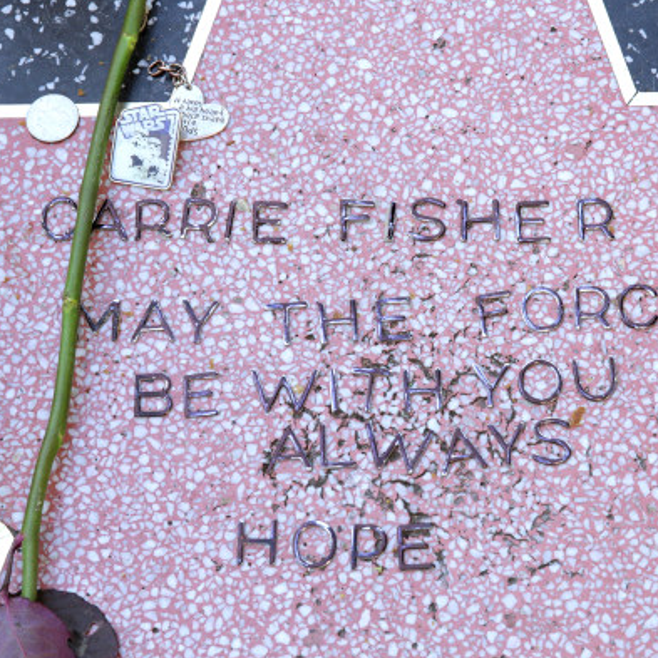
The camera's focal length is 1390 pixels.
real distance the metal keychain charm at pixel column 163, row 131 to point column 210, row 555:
7.7 inches
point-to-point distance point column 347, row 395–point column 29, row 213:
6.7 inches
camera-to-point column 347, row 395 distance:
24.5 inches
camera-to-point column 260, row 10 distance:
25.8 inches
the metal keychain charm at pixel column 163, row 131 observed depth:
25.1 inches
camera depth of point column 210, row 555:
23.9 inches
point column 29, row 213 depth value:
25.1 inches
